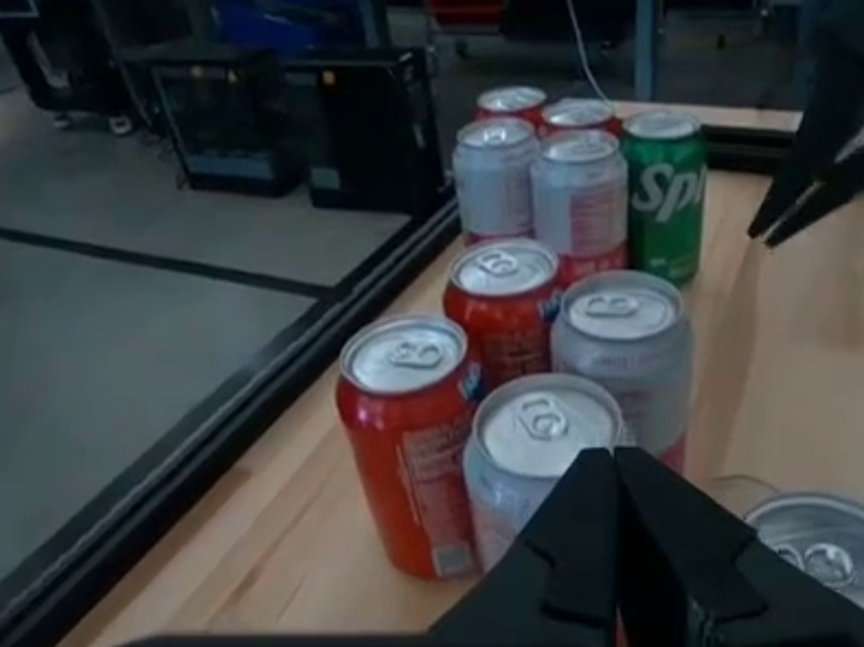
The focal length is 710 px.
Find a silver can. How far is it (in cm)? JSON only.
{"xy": [623, 334], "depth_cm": 30.3}
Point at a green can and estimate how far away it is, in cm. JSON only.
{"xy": [667, 152], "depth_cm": 47.6}
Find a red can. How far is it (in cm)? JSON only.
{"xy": [408, 384], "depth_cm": 28.6}
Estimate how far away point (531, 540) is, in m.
0.074
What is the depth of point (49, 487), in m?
1.645
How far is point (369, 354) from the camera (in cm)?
30.4
